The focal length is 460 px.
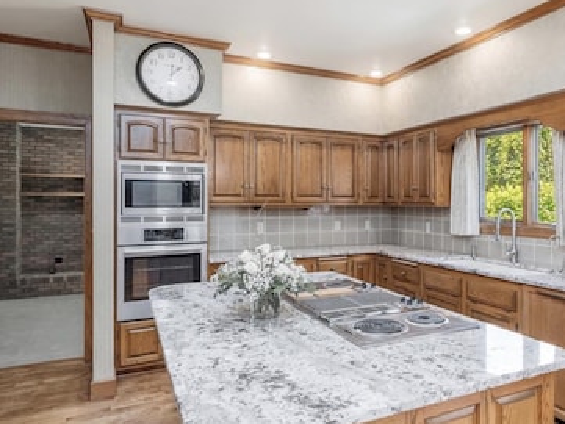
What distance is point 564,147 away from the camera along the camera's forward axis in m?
3.09

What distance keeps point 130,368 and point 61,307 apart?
312cm

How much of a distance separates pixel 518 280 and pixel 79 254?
6656mm

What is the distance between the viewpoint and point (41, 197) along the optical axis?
24.0ft

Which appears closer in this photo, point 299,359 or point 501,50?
point 299,359

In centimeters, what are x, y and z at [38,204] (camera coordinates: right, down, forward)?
(-367, -12, 733)

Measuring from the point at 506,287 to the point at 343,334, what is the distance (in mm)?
1795

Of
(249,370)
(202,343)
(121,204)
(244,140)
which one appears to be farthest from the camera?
(244,140)

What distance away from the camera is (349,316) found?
194 cm

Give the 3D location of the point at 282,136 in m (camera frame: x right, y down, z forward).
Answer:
(0.02, -0.75, 4.54)

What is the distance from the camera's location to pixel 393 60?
14.2ft

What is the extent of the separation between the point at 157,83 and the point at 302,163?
1589 mm

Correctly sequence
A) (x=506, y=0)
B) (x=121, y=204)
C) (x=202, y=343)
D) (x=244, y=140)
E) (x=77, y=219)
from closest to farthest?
(x=202, y=343) < (x=506, y=0) < (x=121, y=204) < (x=244, y=140) < (x=77, y=219)

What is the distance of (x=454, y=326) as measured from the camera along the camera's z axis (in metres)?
1.78

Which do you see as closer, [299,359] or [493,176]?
[299,359]

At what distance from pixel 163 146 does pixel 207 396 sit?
2.91 metres

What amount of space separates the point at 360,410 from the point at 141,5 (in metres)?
3.10

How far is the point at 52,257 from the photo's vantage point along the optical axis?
7368mm

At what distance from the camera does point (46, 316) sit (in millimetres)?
5943

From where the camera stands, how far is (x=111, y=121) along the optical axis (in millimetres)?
3517

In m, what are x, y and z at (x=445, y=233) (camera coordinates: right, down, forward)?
(1.64, 0.22, 4.43)

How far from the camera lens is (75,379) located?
3.88m
